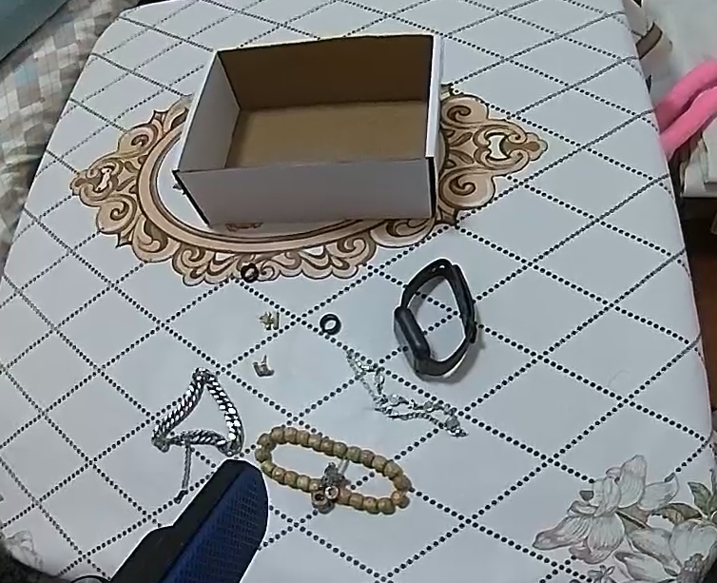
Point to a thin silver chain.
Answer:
[404,405]

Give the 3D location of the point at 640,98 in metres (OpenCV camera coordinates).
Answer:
(0.230, -0.167, 0.435)

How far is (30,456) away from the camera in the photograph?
39.1 centimetres

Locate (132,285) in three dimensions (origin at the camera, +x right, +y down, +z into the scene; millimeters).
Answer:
(-178, -5, 434)

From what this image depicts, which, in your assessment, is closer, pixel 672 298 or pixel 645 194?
pixel 672 298

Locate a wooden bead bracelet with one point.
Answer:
(333, 473)

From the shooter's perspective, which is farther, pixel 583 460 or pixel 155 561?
pixel 583 460

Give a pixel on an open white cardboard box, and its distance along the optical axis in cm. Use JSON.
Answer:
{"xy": [317, 138], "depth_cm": 45.9}

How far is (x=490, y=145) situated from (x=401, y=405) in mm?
211

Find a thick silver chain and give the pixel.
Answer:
(200, 423)

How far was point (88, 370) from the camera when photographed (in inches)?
16.18

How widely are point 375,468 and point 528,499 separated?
0.095 m

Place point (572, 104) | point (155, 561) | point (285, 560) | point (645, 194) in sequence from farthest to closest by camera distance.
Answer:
point (572, 104) → point (645, 194) → point (285, 560) → point (155, 561)

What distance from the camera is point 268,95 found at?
47.0 centimetres

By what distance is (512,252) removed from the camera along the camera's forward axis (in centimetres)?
39.5

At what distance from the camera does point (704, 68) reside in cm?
70.9

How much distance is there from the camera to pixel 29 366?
1.383ft

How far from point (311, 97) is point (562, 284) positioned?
25.4 centimetres

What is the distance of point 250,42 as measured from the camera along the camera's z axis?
0.527 metres

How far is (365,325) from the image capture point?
0.389m

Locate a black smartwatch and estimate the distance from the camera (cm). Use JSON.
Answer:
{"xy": [437, 333], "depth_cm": 38.0}

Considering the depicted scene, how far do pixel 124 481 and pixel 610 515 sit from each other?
1.056 ft
